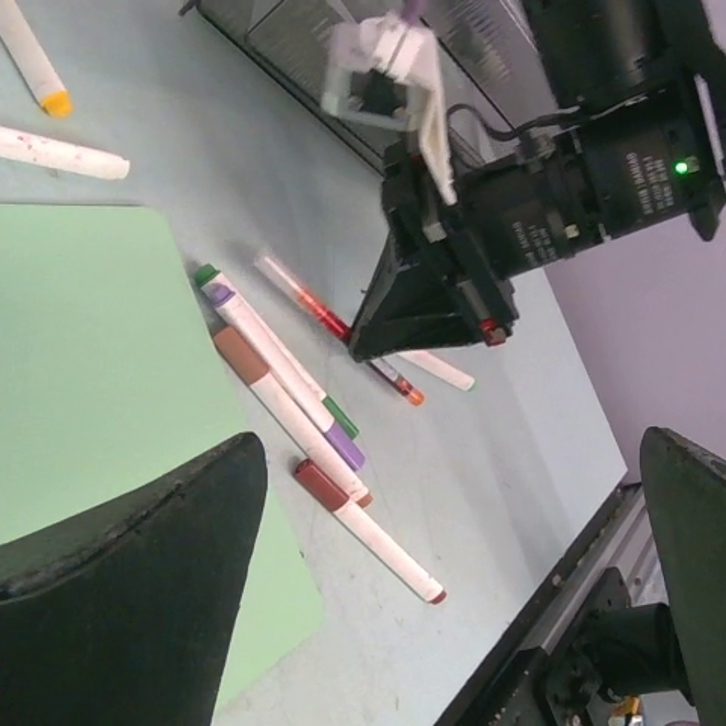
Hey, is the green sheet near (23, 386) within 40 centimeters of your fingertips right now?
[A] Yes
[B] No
[A] Yes
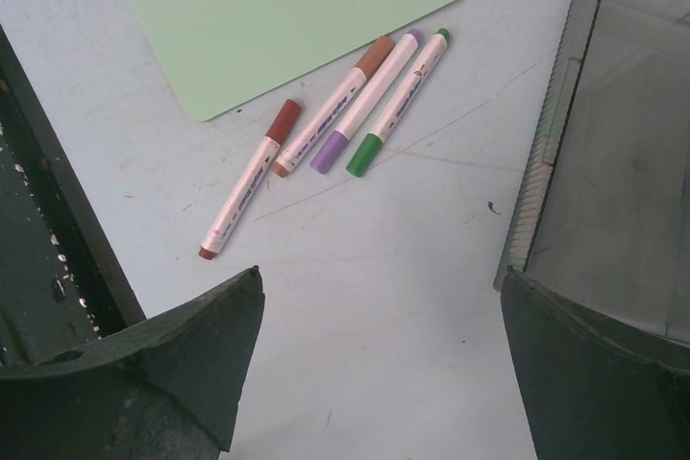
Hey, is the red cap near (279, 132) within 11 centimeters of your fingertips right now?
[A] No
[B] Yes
[A] No
